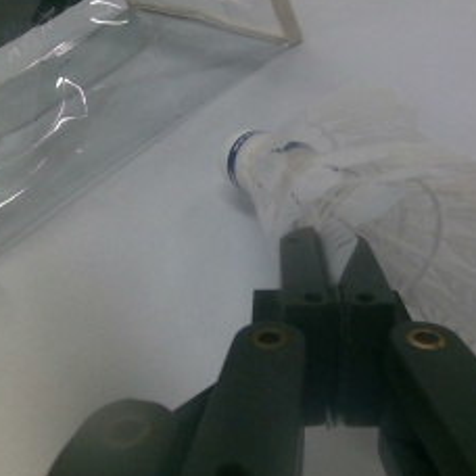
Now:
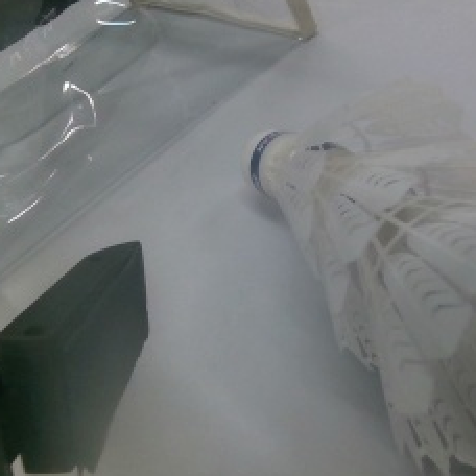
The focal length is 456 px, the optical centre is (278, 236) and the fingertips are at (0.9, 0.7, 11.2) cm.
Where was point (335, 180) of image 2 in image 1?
[291, 178]
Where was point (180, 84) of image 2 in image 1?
[171, 83]
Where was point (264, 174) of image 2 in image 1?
[239, 171]
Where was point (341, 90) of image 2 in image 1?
[321, 94]
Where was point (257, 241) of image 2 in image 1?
[231, 232]
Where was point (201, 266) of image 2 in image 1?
[177, 254]
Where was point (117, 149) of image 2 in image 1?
[106, 141]
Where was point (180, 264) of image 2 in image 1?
[158, 251]
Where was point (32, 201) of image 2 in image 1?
[21, 188]
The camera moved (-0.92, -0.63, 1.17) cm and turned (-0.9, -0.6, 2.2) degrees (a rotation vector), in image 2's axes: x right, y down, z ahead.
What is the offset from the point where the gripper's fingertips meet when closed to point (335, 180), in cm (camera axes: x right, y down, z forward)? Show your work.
In image 1: (291, 178)
Lens distortion: small
Without the rotation = (291, 178) rotated by (0.9, 0.6, -2.2) degrees = (293, 170)
Parallax in x = 293 - 335 = -42 px
Pixels from centre = 293 - 278 = 15 px
Depth = (focal length * move right - pixels from centre * move ahead) / parallax = (456 * (-0.92) - 15 * 1.17) / (-42) = (-419.52 - 17.55) / (-42) = -437.07 / (-42) = 10.4 cm
Right of the camera = (x - centre x) * depth / focal length = (335 - 278) * 10.4 / 456 = 1.3 cm
Down from the camera = (y - centre y) * depth / focal length = (180 - 236) * 10.4 / 456 = -1.3 cm
From the fingertips = (right, down, depth) - fingertips = (1.3, -1.3, 10.4) - (0.9, 0.7, 11.2) = (0.4, -2.0, -0.8) cm
Would closing now pinch that exact spot? no
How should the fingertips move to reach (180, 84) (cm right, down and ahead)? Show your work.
In image 1: (171, 83)
Lens distortion: small, but the parallax is too slight for a reliable depth
Depth ≈ 26.8 cm
Right of the camera = (x - centre x) * depth / focal length = (180 - 278) * 26.8 / 456 = -5.8 cm
Down from the camera = (y - centre y) * depth / focal length = (84 - 236) * 26.8 / 456 = -8.9 cm
From the fingertips = (right, down, depth) - fingertips = (-5.8, -8.9, 26.8) - (0.9, 0.7, 11.2) = (-6.7, -9.6, 15.6) cm
Would closing now pinch that exact spot? no
